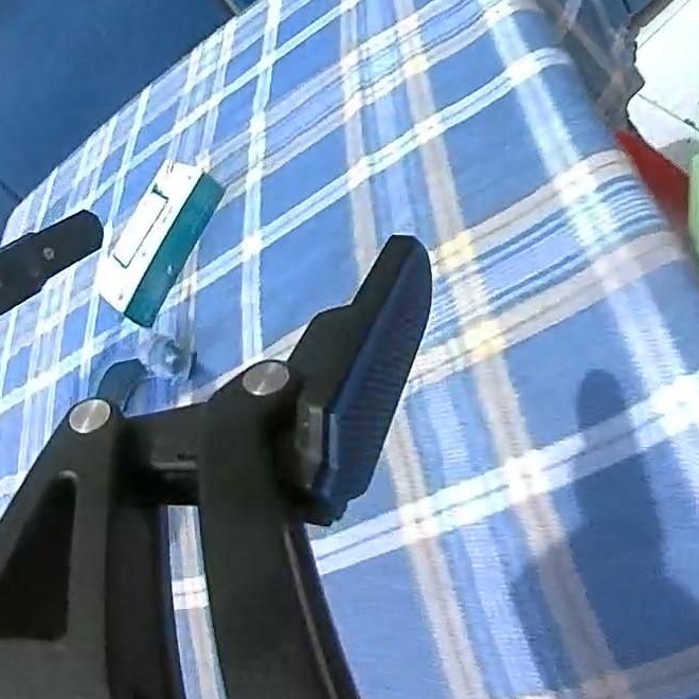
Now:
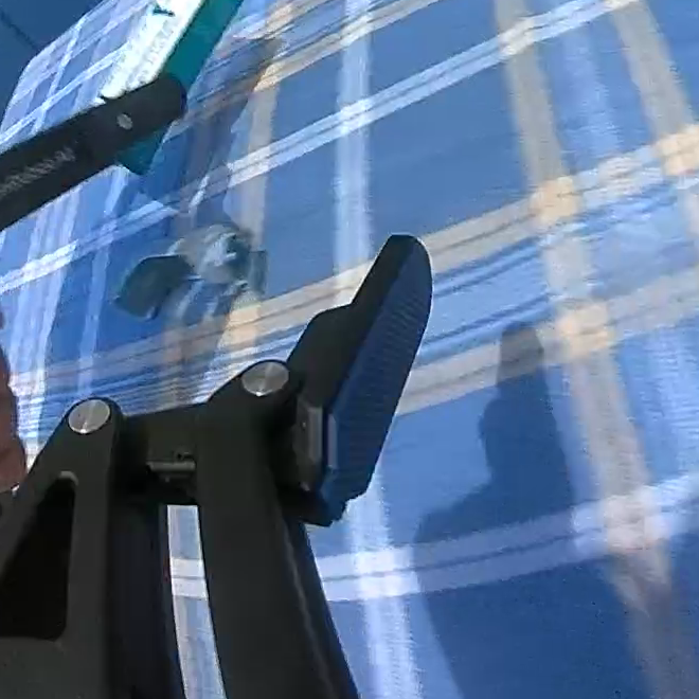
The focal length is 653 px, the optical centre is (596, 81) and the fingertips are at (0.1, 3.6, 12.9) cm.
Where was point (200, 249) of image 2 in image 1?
[151, 353]
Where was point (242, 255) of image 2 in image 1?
[180, 356]
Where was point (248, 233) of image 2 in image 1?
[184, 340]
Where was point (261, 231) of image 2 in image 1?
[193, 337]
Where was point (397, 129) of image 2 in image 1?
[279, 253]
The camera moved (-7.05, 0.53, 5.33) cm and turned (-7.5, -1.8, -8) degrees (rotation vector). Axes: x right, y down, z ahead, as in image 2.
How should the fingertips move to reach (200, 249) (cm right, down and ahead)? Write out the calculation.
Match in image 1: (151, 353)
Lens distortion: too large to triangulate
Estimated depth ≈ 19.3 cm
Right of the camera ≈ -13.9 cm
Down from the camera ≈ 5.9 cm
Offset = (right, down, depth) - fingertips = (-13.9, 5.9, 19.3) - (0.1, 3.6, 12.9) = (-14.0, 2.3, 6.4) cm
Would the fingertips close on that exact spot? no
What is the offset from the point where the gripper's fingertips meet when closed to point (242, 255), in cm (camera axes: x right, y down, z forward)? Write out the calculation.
Match in image 1: (180, 356)
Lens distortion: too large to triangulate
Estimated depth ≈ 19.2 cm
Right of the camera ≈ -12.0 cm
Down from the camera ≈ 5.9 cm
Offset = (right, down, depth) - fingertips = (-12.0, 5.9, 19.2) - (0.1, 3.6, 12.9) = (-12.1, 2.3, 6.3) cm
Would the fingertips close on that exact spot? no
